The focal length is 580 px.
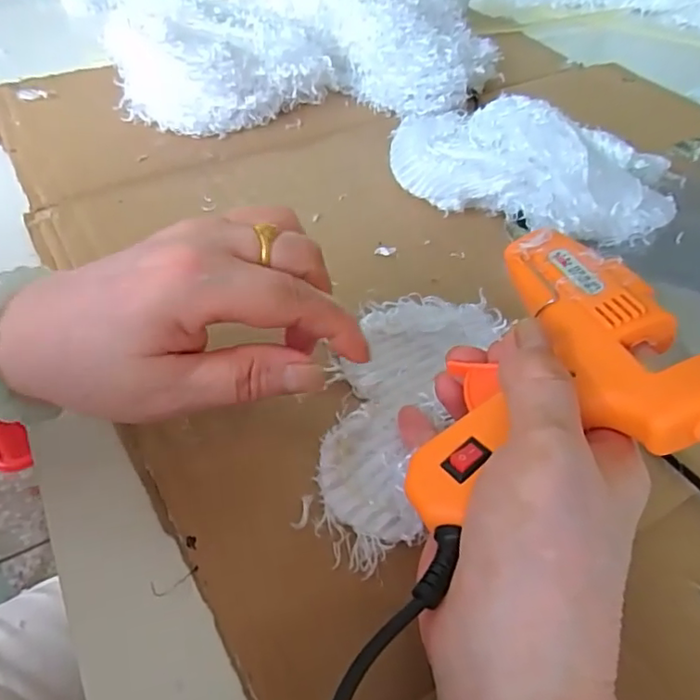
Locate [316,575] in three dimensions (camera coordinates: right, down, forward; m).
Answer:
(-0.013, 0.086, 0.222)

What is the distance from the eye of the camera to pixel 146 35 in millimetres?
429

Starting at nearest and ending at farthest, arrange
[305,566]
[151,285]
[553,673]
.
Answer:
[553,673], [151,285], [305,566]

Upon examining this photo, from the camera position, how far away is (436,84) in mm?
468

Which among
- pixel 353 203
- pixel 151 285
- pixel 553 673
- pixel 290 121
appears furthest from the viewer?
pixel 290 121

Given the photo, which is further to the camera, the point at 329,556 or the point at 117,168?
the point at 117,168

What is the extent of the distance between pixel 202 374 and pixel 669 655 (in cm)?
19.5

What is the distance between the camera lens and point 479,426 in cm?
20.3

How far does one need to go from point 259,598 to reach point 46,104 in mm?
433

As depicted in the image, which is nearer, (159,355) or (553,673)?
(553,673)

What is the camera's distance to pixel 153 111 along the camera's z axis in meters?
0.437

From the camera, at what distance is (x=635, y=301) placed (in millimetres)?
212

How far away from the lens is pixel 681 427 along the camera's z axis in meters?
0.182

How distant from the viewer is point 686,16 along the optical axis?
27.28 inches

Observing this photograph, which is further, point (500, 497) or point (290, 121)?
point (290, 121)

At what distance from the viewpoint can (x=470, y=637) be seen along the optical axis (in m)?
0.158

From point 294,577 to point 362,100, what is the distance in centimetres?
40.3

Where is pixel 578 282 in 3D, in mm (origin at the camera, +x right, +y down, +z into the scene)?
(88, -26, 226)

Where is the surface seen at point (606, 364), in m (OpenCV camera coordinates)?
(0.088, 0.005, 0.201)

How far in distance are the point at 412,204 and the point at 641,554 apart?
250 mm

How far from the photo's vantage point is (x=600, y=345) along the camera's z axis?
0.206m

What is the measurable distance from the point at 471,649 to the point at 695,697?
0.106 metres

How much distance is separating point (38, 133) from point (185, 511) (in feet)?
1.148
